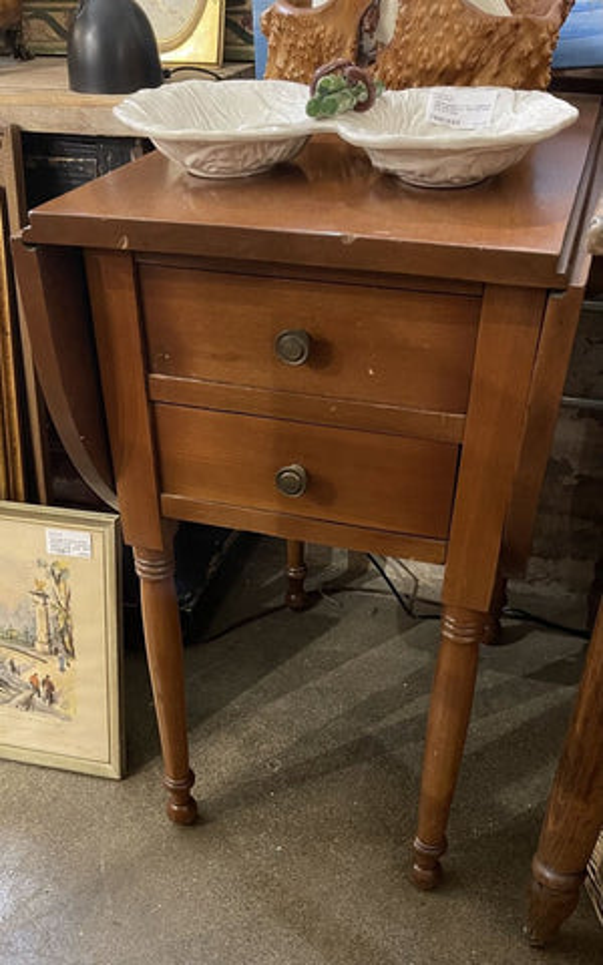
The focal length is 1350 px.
Q: What's the camera's distance to the turned wooden leg at x=167, y=678? Measure in cm. Reply in plain English.
A: I'd estimate 173cm.
Q: What distance is the scalloped ceramic bowl at x=449, y=143 from the camera at? Measure in cm. Reply in plain English.
A: About 134cm from the camera.
Q: Where along the depth axis is the lower drawer at x=312, y=453, counting from the camera? Measure in cm. Reply in plain English.
A: It's roughly 146cm from the lens.
Q: Is it the price tag at x=463, y=107 or point x=409, y=600 that's closer to the camera? Reply in plain English.
A: The price tag at x=463, y=107 is the nearer one.
Q: Estimate depth: the upper drawer at x=334, y=332. Measure in cm. Reply in plain English.
A: Approximately 138cm.
Q: Point x=517, y=340 is how far from the camera? Measure in cm. Reply in plain English.
A: About 133cm from the camera.
